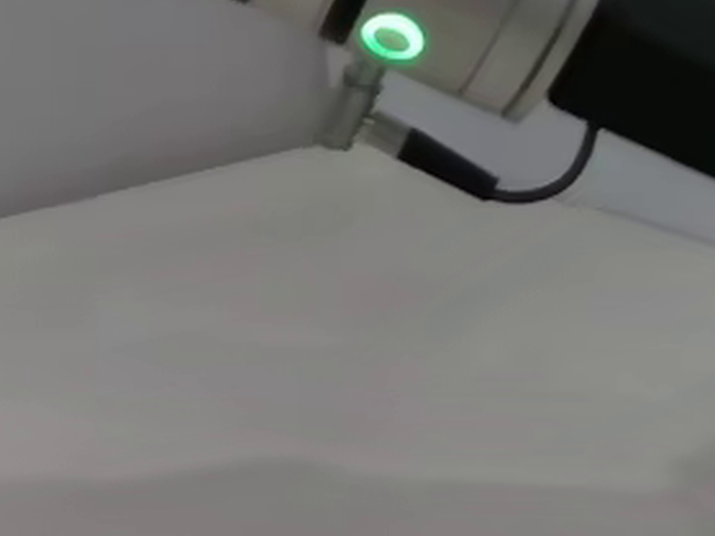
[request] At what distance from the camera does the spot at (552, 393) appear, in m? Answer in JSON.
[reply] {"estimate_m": 0.576}
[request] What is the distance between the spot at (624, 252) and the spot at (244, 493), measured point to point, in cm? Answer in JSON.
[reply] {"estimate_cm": 25.8}
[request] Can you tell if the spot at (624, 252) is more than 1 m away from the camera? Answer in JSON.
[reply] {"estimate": false}
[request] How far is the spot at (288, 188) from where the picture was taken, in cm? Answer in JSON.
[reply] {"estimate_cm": 82.9}
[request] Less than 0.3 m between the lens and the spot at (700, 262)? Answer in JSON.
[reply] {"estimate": false}
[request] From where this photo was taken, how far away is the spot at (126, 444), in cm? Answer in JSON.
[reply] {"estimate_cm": 55.5}
